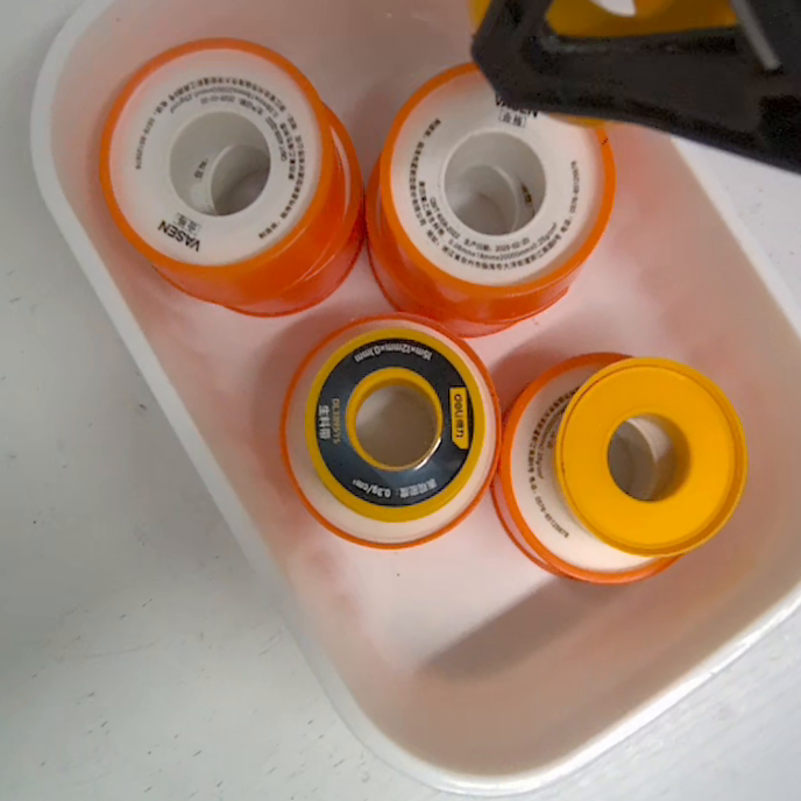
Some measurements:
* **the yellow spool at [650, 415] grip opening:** 6 centimeters
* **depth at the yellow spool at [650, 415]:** 24 centimeters
